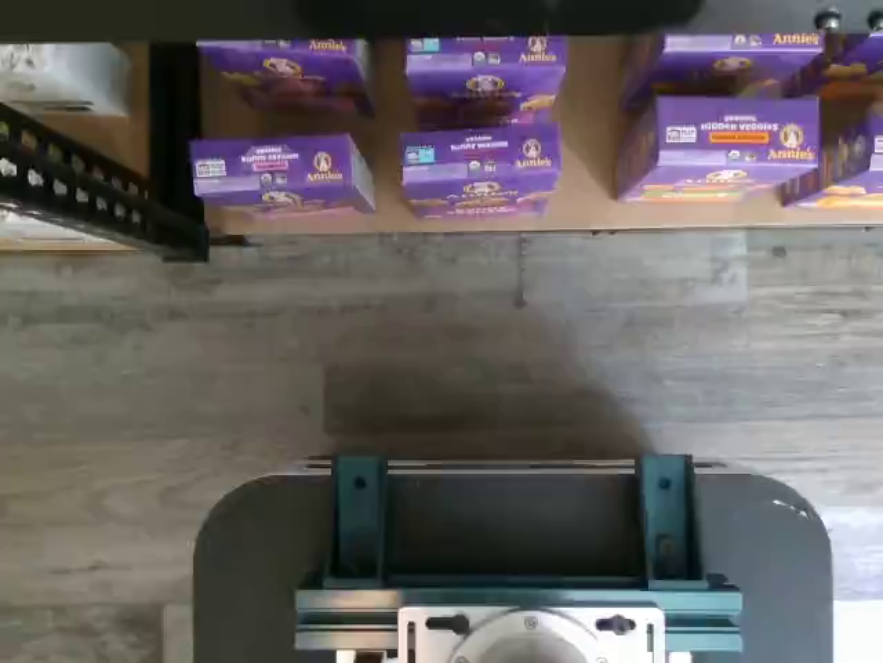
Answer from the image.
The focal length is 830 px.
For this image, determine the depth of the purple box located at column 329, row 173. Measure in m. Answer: 0.730
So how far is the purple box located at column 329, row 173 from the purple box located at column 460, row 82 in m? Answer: 0.147
